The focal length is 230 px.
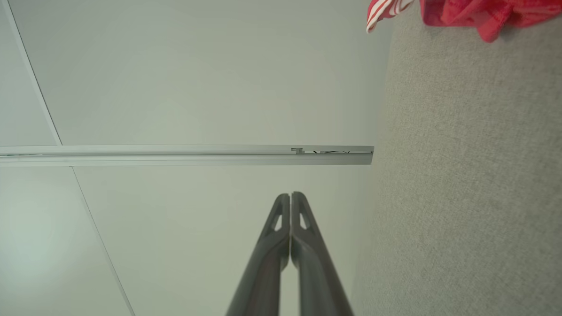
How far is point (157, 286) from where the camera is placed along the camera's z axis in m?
0.982

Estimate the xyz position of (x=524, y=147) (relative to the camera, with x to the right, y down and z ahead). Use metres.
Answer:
(0.143, -0.007, 0.129)

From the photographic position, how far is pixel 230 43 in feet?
2.146

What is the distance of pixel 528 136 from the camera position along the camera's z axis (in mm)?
128

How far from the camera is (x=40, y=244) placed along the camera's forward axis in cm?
88.3

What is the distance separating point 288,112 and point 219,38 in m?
0.269

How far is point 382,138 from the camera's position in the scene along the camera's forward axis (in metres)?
0.362

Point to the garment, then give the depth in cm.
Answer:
(475, 3), 13.5 cm

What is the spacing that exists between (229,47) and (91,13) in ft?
1.226

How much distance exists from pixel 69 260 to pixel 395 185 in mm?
1252

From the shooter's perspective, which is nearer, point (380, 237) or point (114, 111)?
point (380, 237)

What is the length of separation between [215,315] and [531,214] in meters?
1.233

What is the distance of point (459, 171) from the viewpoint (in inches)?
7.09

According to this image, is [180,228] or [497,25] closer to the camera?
[497,25]

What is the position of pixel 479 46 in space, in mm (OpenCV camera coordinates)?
(145, -82, 169)

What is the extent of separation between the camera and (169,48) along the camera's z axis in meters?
0.663

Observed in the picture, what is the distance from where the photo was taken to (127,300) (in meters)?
0.996

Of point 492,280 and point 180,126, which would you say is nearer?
point 492,280
